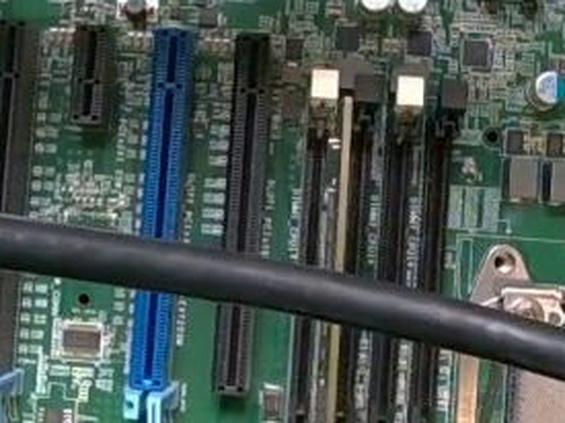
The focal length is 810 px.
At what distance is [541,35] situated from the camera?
21.3 cm

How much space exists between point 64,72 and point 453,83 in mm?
100

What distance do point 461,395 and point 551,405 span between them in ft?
0.07

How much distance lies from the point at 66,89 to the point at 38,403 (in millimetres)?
83

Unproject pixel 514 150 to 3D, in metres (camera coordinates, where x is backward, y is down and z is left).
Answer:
(-0.212, -0.016, -0.060)

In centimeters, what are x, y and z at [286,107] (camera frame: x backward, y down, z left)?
(-21.2, -2.7, -0.1)

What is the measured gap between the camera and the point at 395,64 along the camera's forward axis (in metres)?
0.21

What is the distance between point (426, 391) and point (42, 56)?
133mm

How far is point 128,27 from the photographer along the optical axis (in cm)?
21.3

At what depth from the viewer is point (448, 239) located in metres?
0.21

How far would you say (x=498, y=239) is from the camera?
21.1cm

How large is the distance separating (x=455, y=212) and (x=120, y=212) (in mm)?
87

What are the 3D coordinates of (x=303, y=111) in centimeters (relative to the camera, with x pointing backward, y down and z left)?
(-21.2, -2.6, -0.5)

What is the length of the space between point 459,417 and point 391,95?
85 millimetres

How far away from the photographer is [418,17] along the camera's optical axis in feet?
0.69

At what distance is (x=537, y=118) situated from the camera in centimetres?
21.2

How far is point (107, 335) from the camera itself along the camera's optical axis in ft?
0.69

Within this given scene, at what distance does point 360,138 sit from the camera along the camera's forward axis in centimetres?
20.8
